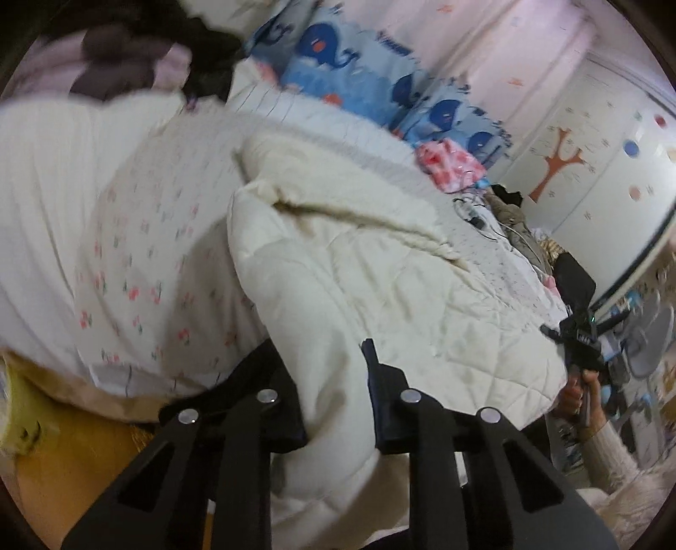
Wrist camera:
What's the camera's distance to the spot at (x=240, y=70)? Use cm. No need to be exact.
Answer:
66 centimetres
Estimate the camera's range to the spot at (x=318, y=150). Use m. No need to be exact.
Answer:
0.43 metres
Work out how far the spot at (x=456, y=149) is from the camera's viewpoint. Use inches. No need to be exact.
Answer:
44 inches
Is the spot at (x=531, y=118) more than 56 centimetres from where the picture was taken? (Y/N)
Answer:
Y
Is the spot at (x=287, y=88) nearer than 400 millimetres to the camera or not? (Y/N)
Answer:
N
